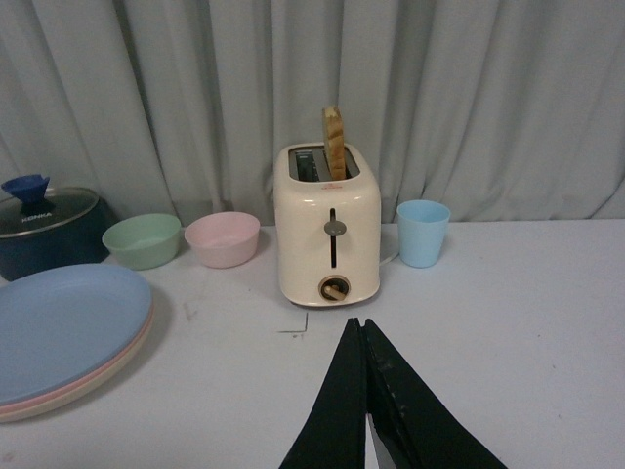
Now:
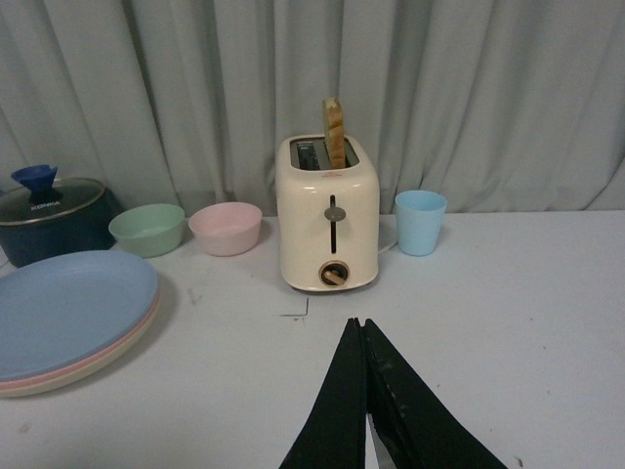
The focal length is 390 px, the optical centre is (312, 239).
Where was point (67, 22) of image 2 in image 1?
[59, 29]
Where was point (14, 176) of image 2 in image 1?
[4, 187]
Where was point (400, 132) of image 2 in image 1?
[402, 140]
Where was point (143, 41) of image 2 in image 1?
[137, 48]
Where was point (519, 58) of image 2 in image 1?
[523, 64]
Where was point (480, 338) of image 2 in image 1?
[487, 356]
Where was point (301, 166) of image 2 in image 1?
[300, 177]
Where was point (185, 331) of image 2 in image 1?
[179, 349]
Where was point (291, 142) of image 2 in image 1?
[289, 151]
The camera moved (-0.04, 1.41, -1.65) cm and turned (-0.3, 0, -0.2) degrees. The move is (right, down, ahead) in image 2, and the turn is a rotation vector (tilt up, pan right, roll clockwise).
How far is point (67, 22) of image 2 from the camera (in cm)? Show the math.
Same point in image 1: (59, 29)
Lens distortion: small
With the camera's turn undone = (59, 29) rotated by (0.3, 0, 0.2) degrees = (59, 25)
Shift in x = 59 - 67 = -8 px, too small to triangulate
Estimated depth ≈ 52.7 cm
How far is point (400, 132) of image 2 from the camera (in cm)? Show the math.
Same point in image 1: (402, 140)
Lens distortion: small
With the camera's turn undone = (402, 140) rotated by (0.3, 0, 0.2) degrees = (402, 138)
Shift in y = 138 - 132 = 6 px, too small to triangulate
Estimated depth ≈ 62.5 cm
